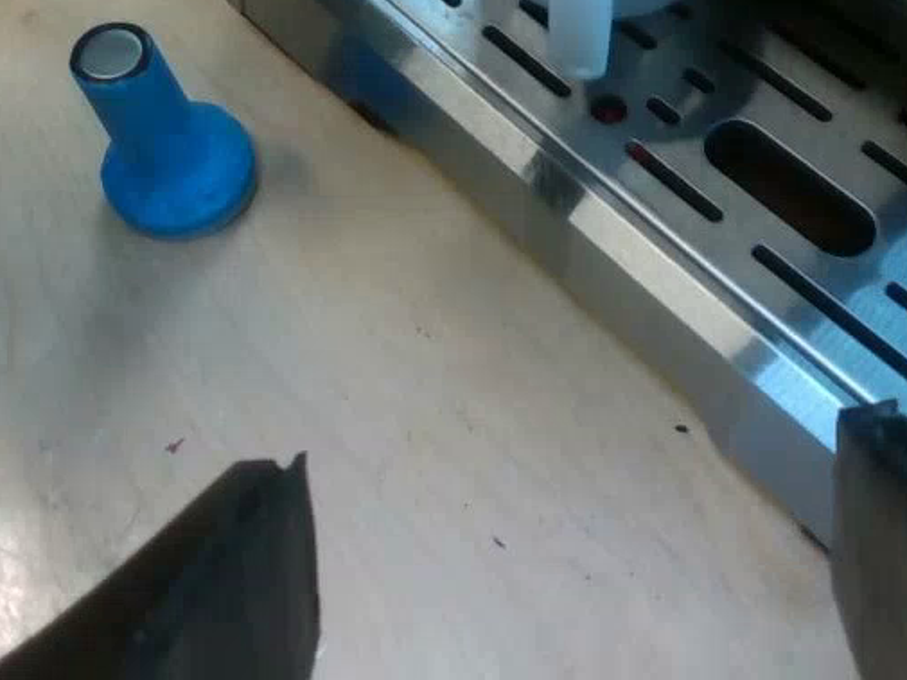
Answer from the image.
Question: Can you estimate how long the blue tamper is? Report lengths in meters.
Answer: 0.072

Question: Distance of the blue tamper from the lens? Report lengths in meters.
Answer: 0.346

